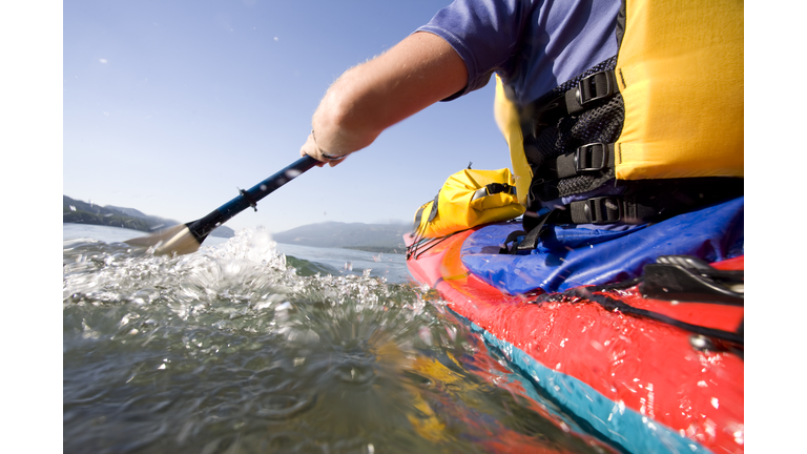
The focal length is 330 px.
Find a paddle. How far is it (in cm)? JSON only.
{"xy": [220, 214], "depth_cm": 127.2}
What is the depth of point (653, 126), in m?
0.585
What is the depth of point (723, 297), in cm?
46.6
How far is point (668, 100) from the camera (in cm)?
57.3
